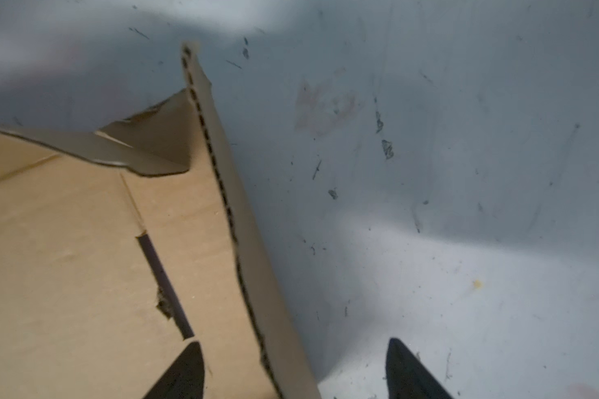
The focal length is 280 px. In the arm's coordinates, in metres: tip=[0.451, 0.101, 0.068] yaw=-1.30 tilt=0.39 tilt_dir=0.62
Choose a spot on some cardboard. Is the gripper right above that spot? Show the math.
Cardboard: at (40, 328)
Going straight down, the gripper lands at: (301, 289)
Gap right in the picture ≈ -0.153 m
Gap up in the picture ≈ -0.026 m
Picture right, in the arm's axes = (cos(yaw), sin(yaw)) = (cos(-1.30), sin(-1.30)) = (0.267, -0.964)
Picture up, in the arm's axes = (-sin(yaw), cos(yaw)) = (0.964, 0.267)
Move = gap right × picture right + gap up × picture up = -0.153 × (0.267, -0.964) + (-0.026) × (0.964, 0.267) = (-0.066, 0.141) m
Goal = tip + move = (0.451, 0.101) + (-0.066, 0.141) = (0.385, 0.242) m
Length of the move = √((-0.066)² + 0.141²) = 0.156 m
Lined up (within 0.02 m)? 0.156 ≥ 0.02, so no
